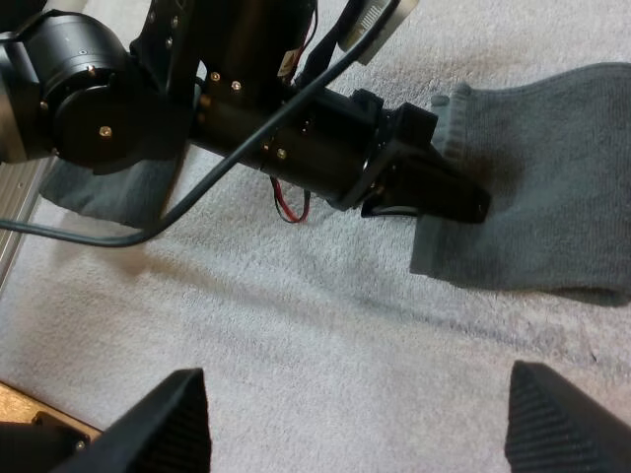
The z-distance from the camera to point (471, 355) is 36.5 centimeters.
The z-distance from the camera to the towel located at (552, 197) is 35.8 centimeters.
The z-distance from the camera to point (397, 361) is 38.7 centimeters.
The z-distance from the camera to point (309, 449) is 39.9 centimeters.
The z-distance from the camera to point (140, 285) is 52.7 centimeters.
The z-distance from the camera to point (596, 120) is 36.1 centimeters.
